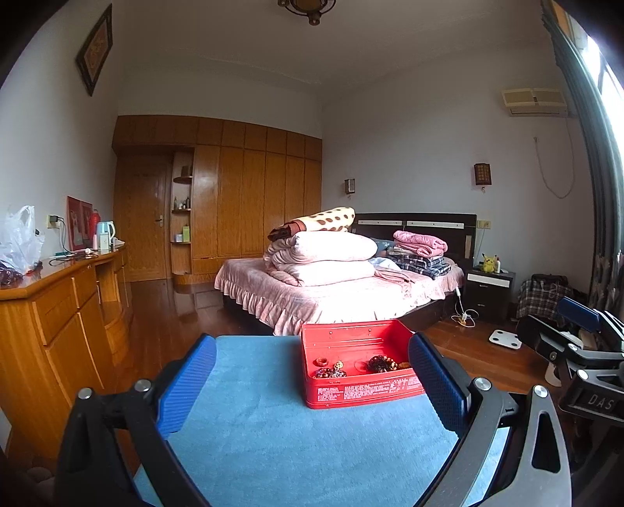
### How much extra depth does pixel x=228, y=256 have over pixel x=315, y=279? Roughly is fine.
Around 207 centimetres

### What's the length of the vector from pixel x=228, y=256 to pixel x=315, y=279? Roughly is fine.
Around 244 centimetres

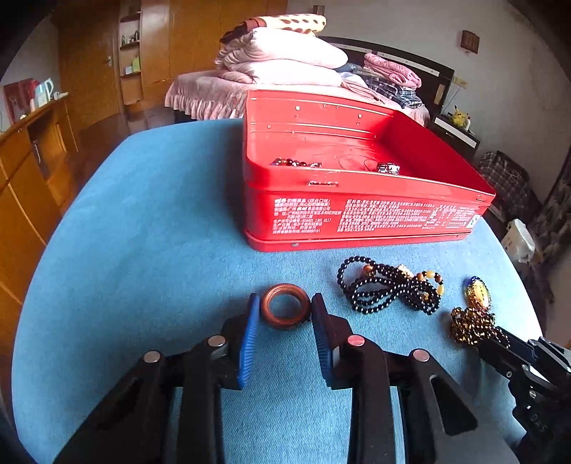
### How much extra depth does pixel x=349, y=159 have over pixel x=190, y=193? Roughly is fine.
Around 7 centimetres

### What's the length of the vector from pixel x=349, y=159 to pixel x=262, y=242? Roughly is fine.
Around 19 centimetres

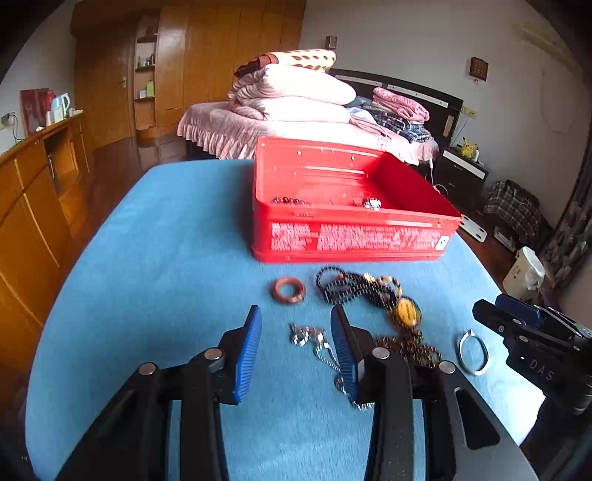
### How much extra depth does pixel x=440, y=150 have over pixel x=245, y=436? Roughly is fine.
Around 169 centimetres

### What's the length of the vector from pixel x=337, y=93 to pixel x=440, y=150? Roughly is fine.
Around 141 centimetres

